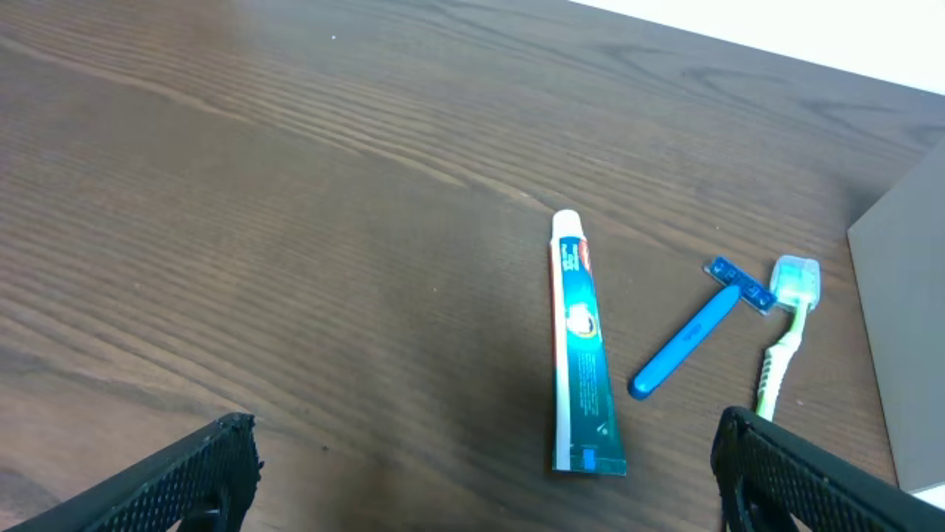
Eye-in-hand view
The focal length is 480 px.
Laterally, the toothbrush at (795,278) lies away from the gripper tips by 19 centimetres to the right.
The horizontal and vertical correction to target the toothpaste tube at (588,448) is 5 centimetres to the right and 9 centimetres down.
To be level with the toothbrush at (795,278), the gripper must still advance 18 centimetres.
Distance from the fingertips to the blue razor at (743,288): 24 centimetres.
The forward offset of the toothpaste tube at (588,448) from the gripper's fingertips along the gripper's axis is 8 centimetres.
